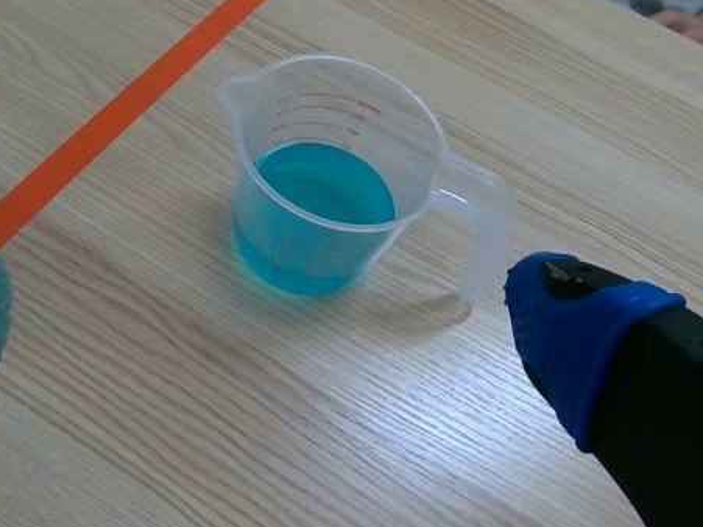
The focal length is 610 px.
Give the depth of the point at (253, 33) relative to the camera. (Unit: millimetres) 395
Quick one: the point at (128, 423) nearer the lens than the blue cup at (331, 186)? Yes
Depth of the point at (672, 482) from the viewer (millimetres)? 80
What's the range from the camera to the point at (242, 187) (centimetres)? 26.2
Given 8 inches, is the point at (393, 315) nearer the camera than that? No
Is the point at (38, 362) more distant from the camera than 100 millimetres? Yes
